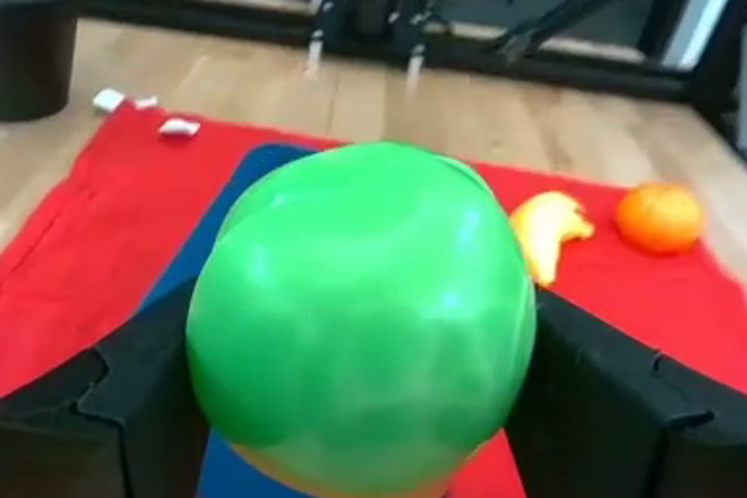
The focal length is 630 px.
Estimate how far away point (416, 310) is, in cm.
7.0
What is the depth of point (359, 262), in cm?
7.2
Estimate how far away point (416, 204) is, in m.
0.078
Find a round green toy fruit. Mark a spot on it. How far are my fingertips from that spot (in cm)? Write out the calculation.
Where the fingertips would meet: pixel (356, 306), depth ≈ 11.0 cm
Round green toy fruit: pixel (362, 322), depth ≈ 7.0 cm
Forward = object depth - fingertip depth = 7.0 - 11.0 = -4.0 cm
Right of the fingertips ≈ -0.3 cm
Down from the fingertips ≈ -0.5 cm
Straight-line distance = √(forward² + right² + down²) = √((-4.0)² + (-0.3)² + (-0.5)²) = 4.0 cm
